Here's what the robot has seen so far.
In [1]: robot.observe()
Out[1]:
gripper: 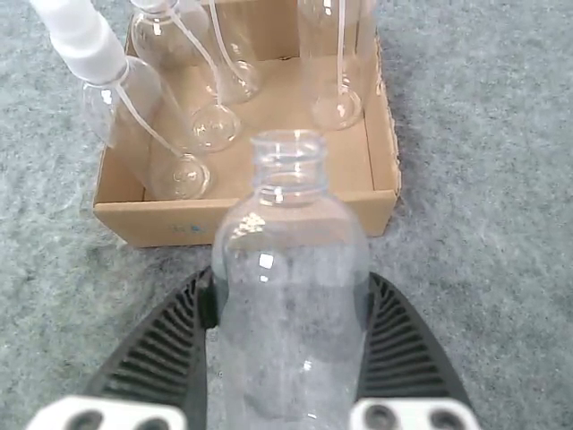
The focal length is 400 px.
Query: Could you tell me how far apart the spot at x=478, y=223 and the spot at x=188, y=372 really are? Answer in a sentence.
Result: The distance from the spot at x=478, y=223 to the spot at x=188, y=372 is 212 mm.
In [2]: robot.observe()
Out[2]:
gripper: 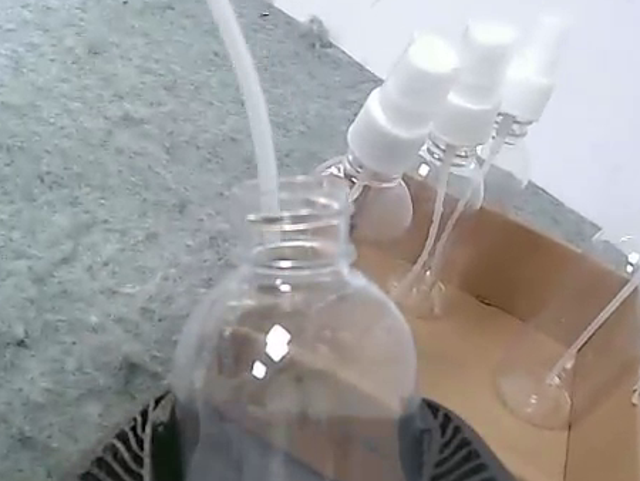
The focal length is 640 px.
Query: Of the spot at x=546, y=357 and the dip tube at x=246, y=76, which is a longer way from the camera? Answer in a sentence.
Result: Depth comparison of the spot at x=546, y=357 and the dip tube at x=246, y=76: the farther is the dip tube at x=246, y=76.
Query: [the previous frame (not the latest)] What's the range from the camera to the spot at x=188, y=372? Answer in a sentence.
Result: The estimated depth of the spot at x=188, y=372 from the camera is 91 mm.
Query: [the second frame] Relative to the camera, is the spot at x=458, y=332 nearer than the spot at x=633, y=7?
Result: Yes.
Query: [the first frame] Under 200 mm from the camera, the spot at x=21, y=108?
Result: No.
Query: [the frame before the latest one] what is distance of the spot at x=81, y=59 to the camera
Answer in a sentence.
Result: The camera depth at the spot at x=81, y=59 is 157 mm.
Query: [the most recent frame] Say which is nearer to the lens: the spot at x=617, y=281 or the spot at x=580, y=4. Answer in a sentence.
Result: Comparing the spot at x=617, y=281 with the spot at x=580, y=4, the nearer to the camera is the spot at x=617, y=281.
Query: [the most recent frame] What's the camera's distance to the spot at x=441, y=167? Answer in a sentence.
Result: In camera coordinates, the spot at x=441, y=167 has a depth of 245 mm.
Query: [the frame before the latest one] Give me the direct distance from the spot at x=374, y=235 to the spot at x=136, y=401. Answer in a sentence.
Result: The actual distance between the spot at x=374, y=235 and the spot at x=136, y=401 is close to 184 mm.
